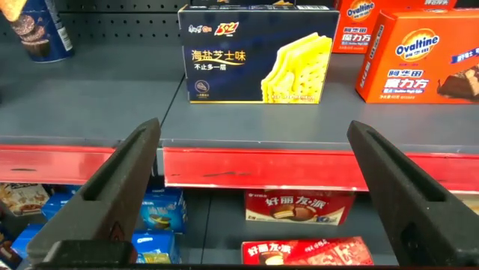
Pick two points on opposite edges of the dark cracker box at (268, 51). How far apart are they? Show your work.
Real span ≈ 17.4 cm
Edge pixels: (182, 51), (330, 52)
Span in pixels = √((330 − 182)² + (52 − 51)²) = 148 px
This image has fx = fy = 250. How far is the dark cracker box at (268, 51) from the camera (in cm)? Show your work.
Depth = focal length × real span ÷ span in pixels = 250 × 17.4 ÷ 148 = 29.4 cm
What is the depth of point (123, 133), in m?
0.27
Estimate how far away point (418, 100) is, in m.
0.32
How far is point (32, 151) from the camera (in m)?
0.26
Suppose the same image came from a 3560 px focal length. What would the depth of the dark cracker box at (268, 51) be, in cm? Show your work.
Depth = focal length × real span ÷ span in pixels = 3560 × 17.4 ÷ 148 = 418.5 cm
